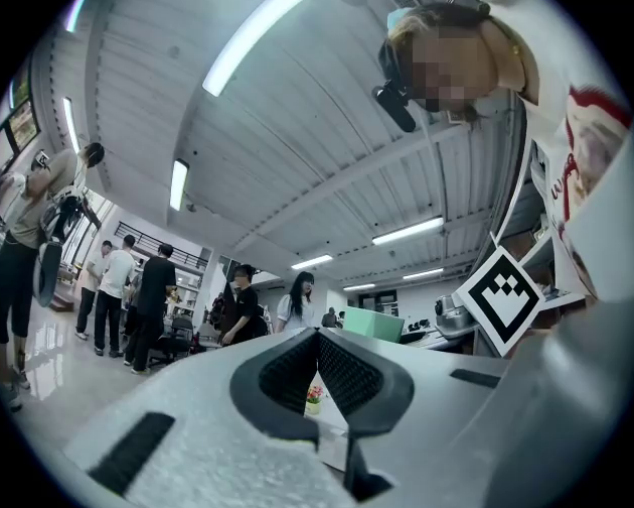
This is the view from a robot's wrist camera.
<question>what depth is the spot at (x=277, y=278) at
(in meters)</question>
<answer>5.71 m</answer>
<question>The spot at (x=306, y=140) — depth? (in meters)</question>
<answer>1.60 m</answer>
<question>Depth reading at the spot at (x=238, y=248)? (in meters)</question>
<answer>3.92 m</answer>
